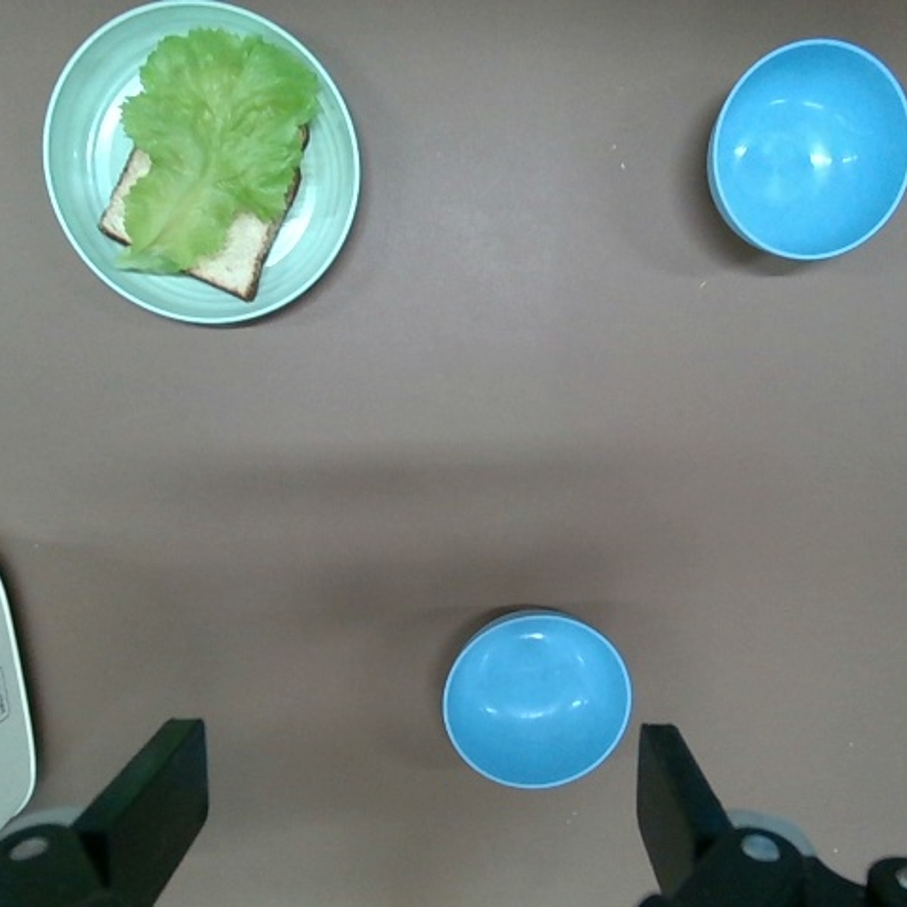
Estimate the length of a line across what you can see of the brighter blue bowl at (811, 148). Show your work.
True size ≈ 13.7 cm
Edges: (811, 40), (811, 259)
Apparent size = 259 − 40 = 219 px
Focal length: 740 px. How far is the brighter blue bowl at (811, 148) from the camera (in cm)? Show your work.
Distance from the camera = focal length × true size / apparent size = 740 × 13.7 / 219 = 46.3 cm
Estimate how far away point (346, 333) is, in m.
0.52
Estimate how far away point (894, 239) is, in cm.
53.0
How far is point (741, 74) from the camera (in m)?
0.50
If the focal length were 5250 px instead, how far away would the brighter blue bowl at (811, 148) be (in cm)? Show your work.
Distance from the camera = focal length × true size / apparent size = 5250 × 13.7 / 219 = 328.4 cm
